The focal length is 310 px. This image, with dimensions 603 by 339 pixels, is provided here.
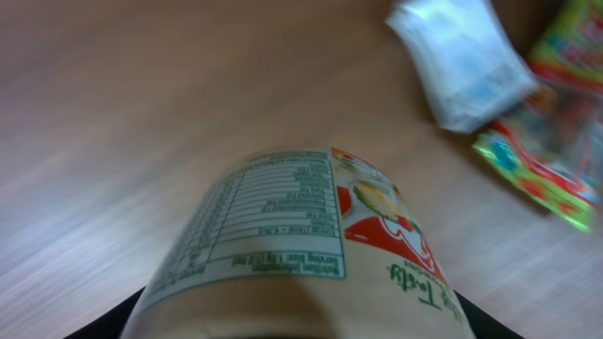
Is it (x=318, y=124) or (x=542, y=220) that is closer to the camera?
(x=318, y=124)

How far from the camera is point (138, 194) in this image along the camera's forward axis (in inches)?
10.84

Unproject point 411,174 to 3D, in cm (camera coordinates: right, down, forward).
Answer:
(10.7, 0.6, 29.1)

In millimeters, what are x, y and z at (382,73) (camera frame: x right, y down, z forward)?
(78, -87, 282)

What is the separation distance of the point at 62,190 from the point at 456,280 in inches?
15.04

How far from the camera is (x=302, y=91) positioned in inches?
10.94

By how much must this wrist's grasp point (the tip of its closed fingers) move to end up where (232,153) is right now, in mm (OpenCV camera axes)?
(-60, -49, 183)

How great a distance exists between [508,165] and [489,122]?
0.04 metres

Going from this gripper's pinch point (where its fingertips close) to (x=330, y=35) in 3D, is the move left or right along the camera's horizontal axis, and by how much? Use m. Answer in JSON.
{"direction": "right", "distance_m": 0.029}

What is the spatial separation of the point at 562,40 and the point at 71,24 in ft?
1.38

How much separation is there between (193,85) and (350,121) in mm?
145

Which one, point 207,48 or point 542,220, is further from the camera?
point 542,220

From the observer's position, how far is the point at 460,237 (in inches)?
11.83

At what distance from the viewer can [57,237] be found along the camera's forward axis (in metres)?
0.27

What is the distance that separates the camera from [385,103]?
0.28 m

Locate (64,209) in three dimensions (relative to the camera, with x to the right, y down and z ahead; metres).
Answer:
(-0.211, 0.037, 0.272)

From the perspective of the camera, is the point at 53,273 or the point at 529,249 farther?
the point at 529,249

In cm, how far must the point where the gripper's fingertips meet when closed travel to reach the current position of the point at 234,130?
20.3

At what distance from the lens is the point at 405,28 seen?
26.9cm

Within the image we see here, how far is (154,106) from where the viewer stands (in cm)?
27.0

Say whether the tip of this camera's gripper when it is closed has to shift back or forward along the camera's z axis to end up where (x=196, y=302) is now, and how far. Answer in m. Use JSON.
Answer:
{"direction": "back", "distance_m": 0.039}

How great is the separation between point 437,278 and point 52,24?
341 mm

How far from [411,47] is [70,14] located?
0.30 meters

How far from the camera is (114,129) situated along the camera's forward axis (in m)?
0.27

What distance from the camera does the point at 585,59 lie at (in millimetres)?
257
